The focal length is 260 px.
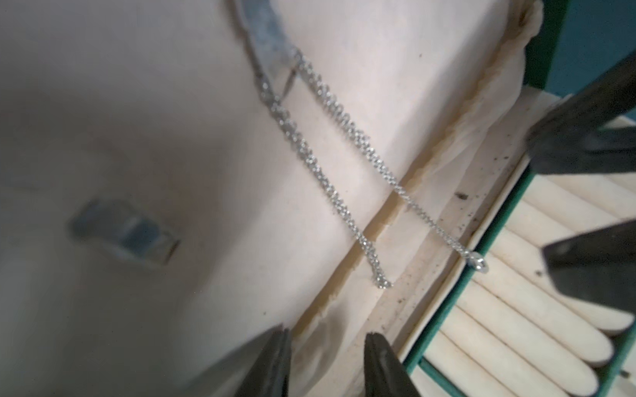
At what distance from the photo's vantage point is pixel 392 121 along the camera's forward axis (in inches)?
3.30

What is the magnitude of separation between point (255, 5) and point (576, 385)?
174mm

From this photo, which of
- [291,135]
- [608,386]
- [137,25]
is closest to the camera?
[137,25]

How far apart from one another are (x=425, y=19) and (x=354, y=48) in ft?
0.091

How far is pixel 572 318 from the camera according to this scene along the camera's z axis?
112 mm

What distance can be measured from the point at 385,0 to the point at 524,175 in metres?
0.121

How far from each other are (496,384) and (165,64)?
162 millimetres

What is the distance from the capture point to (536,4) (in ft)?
0.333

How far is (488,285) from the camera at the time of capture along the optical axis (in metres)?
0.123

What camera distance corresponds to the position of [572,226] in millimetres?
122

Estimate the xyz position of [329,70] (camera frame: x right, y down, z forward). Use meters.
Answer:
(0.003, -0.027, 0.059)

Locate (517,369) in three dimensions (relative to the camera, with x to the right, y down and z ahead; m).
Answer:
(0.091, 0.073, 0.113)

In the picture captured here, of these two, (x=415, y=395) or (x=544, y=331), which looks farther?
(x=544, y=331)

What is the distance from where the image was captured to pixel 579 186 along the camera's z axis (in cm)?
12.5

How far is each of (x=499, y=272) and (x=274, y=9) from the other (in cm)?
14.1

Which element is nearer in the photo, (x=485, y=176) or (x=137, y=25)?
(x=137, y=25)

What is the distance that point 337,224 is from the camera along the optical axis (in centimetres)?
9.3

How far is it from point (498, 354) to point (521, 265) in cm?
4.1

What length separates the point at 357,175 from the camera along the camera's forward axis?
86 mm

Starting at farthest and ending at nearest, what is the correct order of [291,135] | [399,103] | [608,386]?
[608,386]
[399,103]
[291,135]

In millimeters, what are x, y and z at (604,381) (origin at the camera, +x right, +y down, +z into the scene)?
(122, 73, 104)

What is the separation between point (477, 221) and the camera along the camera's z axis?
0.429 feet

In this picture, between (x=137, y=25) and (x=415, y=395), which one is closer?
(x=137, y=25)
